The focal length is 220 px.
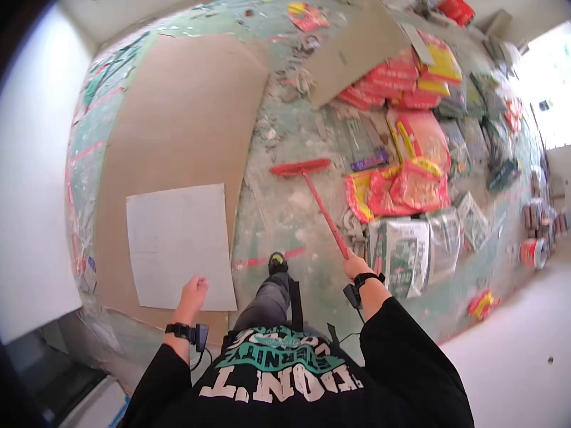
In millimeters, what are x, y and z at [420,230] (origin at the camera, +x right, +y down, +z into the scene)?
(756, 92, 1065)

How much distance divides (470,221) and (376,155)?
94.3 centimetres

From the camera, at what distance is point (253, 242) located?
53.06 inches

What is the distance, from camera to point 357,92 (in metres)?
1.171

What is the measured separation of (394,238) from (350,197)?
375mm

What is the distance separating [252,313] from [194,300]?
0.796ft

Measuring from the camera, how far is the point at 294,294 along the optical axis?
68.5 cm

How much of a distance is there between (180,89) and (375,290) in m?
1.794

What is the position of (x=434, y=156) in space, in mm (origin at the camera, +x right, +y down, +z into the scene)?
(993, -401, 1191)

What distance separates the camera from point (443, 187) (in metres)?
1.289

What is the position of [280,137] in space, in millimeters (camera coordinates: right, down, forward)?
(-39, -498, 1378)

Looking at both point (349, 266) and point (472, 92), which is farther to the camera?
point (472, 92)

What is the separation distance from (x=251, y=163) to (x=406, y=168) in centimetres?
98.2

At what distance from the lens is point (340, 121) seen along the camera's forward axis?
140.5 cm

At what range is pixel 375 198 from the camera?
1306mm

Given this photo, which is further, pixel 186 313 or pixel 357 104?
pixel 357 104

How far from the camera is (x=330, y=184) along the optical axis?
55.51 inches

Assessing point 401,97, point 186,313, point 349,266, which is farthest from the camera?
point 401,97

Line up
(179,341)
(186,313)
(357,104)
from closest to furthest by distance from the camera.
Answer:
1. (179,341)
2. (186,313)
3. (357,104)

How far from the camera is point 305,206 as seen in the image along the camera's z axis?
4.486 ft

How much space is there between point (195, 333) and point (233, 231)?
3.056ft

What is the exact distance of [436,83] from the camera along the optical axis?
954 millimetres

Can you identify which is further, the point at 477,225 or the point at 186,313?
the point at 477,225
